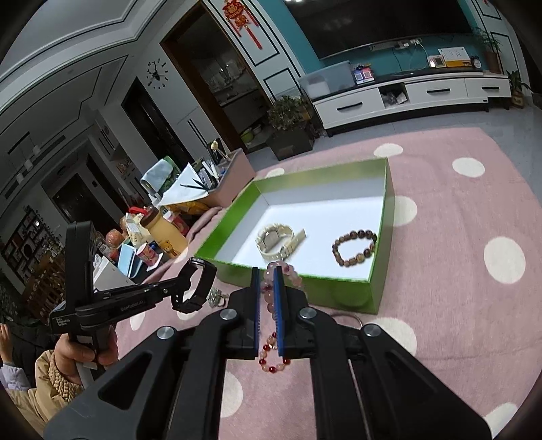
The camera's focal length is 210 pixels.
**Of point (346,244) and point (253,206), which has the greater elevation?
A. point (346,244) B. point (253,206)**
B. point (253,206)

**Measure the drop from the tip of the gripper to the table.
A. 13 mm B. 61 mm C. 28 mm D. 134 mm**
D. 134 mm

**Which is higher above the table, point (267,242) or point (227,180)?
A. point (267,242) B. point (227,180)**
B. point (227,180)

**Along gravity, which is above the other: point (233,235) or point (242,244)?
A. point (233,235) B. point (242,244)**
A. point (233,235)

